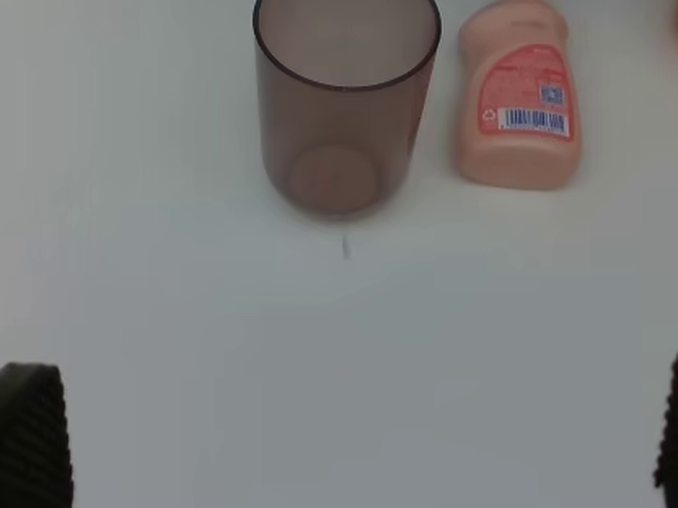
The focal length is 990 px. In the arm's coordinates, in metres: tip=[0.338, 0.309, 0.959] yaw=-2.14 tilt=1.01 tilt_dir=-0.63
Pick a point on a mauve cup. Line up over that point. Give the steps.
Mauve cup: pixel (346, 25)
Going straight down, the gripper lands: below the image
Error right in the image ≈ 0.017 m
Error up in the image ≈ 0.207 m
Image right, in the arm's axes = (cos(yaw), sin(yaw)) = (cos(-2.14), sin(-2.14)) = (-0.539, -0.842)
Image up, in the arm's axes = (-sin(yaw), cos(yaw)) = (0.842, -0.539)
Move = error right × image right + error up × image up = 0.017 × (-0.539, -0.842) + 0.207 × (0.842, -0.539) = (0.165, -0.126) m
Target = tip + move = (0.338, 0.309) + (0.165, -0.126) = (0.503, 0.183) m
Distance to move = √(0.165² + (-0.126)²) = 0.208 m
Lined up before the move (within 0.02 m)? 0.208 ≥ 0.02, so no
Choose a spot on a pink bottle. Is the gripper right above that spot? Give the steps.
Pink bottle: pixel (519, 142)
Going straight down, the gripper lands: below the image
Error right in the image ≈ 0.095 m
Error up in the image ≈ 0.190 m
Image right, in the arm's axes = (cos(yaw), sin(yaw)) = (cos(-2.14), sin(-2.14)) = (-0.539, -0.842)
Image up, in the arm's axes = (-sin(yaw), cos(yaw)) = (0.842, -0.539)
Move = error right × image right + error up × image up = 0.095 × (-0.539, -0.842) + 0.190 × (0.842, -0.539) = (0.109, -0.182) m
Target = tip + move = (0.338, 0.309) + (0.109, -0.182) = (0.447, 0.127) m
Distance to move = √(0.109² + (-0.182)²) = 0.212 m
Lined up (within 0.02 m)? 0.212 ≥ 0.02, so no
